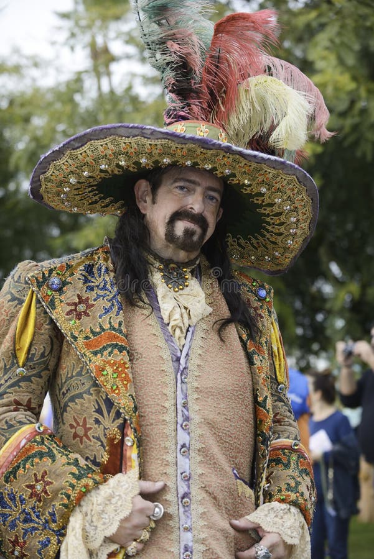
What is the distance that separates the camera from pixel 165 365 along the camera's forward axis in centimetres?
254

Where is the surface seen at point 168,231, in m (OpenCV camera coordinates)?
(-0.06, -0.16, 2.69)

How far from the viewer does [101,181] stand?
2.78 m

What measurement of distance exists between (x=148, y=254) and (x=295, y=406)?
2.59m

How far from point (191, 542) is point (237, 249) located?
1.20 metres

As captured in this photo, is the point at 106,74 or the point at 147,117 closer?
the point at 147,117

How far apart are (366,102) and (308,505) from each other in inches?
194

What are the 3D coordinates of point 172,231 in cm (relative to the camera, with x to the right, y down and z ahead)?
(-5, -16, 268)

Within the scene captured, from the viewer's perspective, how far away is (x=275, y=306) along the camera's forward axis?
8312mm

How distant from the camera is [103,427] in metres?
2.40

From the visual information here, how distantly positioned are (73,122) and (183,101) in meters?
6.20

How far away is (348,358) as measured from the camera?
606 centimetres

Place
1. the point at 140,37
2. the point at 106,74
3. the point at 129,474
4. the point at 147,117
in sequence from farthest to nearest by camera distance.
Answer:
1. the point at 106,74
2. the point at 147,117
3. the point at 140,37
4. the point at 129,474

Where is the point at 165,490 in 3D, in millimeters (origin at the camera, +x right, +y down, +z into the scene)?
(-64, 637, 2402)

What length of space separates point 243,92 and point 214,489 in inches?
53.3

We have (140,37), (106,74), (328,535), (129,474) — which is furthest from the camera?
(106,74)

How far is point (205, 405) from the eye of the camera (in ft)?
8.28

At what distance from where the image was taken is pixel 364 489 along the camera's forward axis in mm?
9188

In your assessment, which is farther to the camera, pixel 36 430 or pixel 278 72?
pixel 278 72

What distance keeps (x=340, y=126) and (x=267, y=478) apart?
4.96m

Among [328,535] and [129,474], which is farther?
[328,535]

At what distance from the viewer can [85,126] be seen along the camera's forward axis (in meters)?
8.79

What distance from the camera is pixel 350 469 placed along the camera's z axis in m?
6.60
